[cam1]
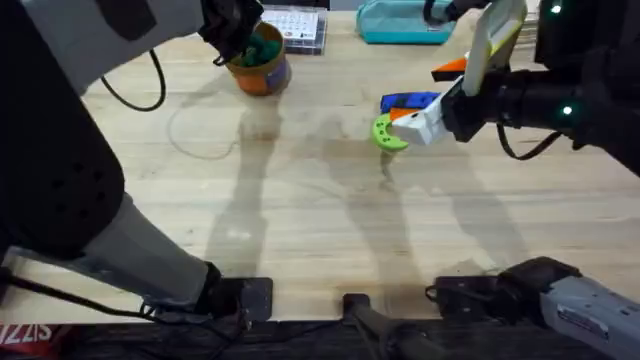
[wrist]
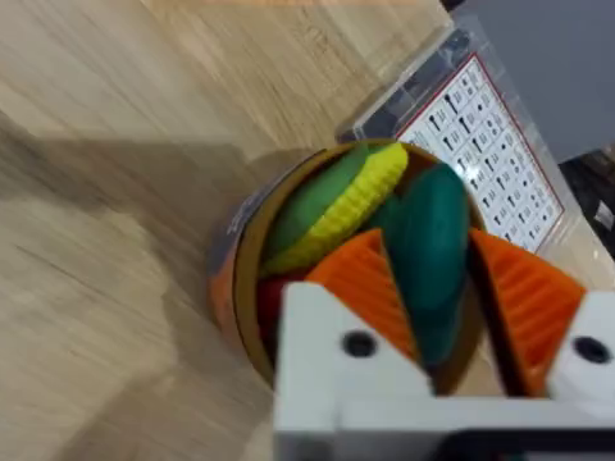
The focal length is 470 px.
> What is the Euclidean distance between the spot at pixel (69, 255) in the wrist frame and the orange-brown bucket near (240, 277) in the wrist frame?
About 4.4 in, straight-line.
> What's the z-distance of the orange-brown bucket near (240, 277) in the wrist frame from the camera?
It's 6.9 in away.
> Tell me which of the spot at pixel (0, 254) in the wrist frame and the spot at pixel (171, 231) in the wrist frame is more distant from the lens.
The spot at pixel (171, 231) in the wrist frame is more distant.
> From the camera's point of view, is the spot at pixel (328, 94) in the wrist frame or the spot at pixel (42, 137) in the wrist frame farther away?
The spot at pixel (328, 94) in the wrist frame, by depth.
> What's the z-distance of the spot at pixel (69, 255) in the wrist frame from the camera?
Looks like 9.3 in.
